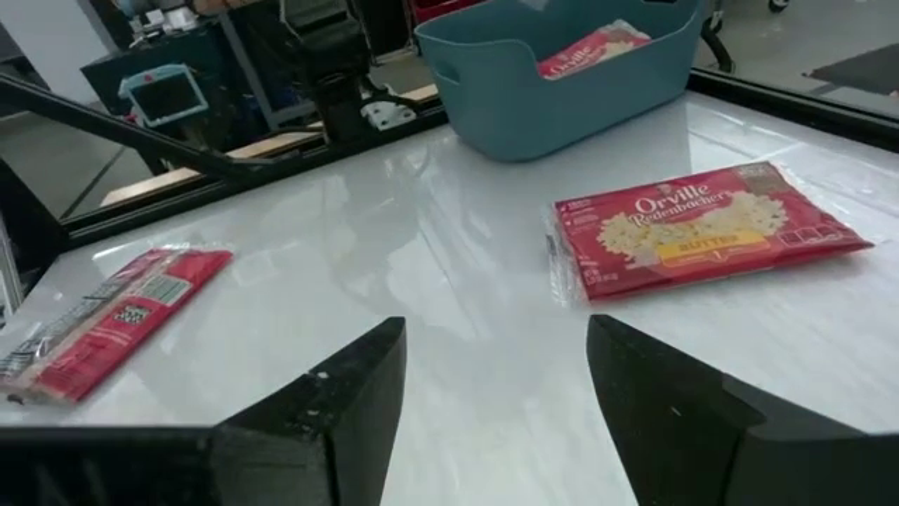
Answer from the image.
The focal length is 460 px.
nearest to the jaws — the red snack packet at pixel <717, 224> or the teal basket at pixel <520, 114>?
red snack packet
would 20 inches of forward travel leave the gripper short of the barcode at pixel <163, 288>
No.
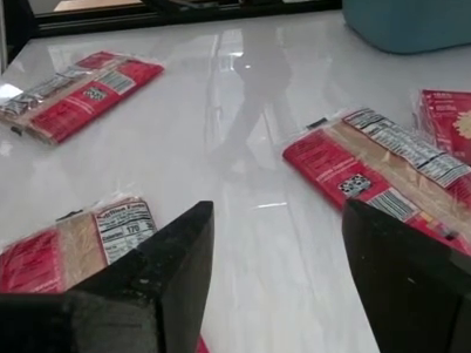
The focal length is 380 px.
nearest to the jaws — the barcode at pixel <388, 201> or the teal basket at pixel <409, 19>?
barcode
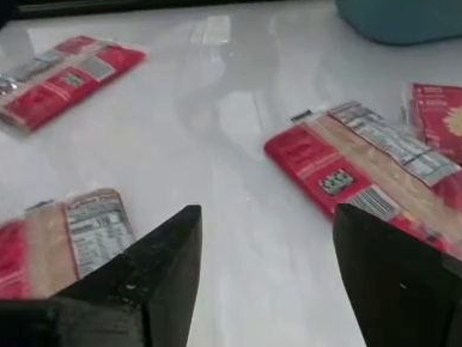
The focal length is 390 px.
nearest to the jaws — the barcode at pixel <369, 200> or the teal basket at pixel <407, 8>?
barcode
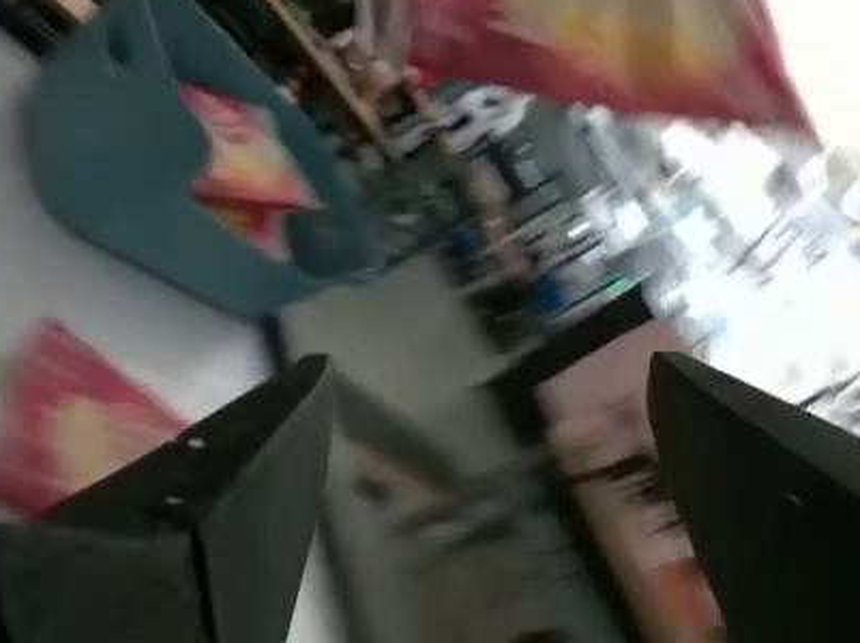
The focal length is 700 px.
nearest to the jaws — the red snack packet at pixel <86, 421> or the teal basket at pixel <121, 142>?
red snack packet
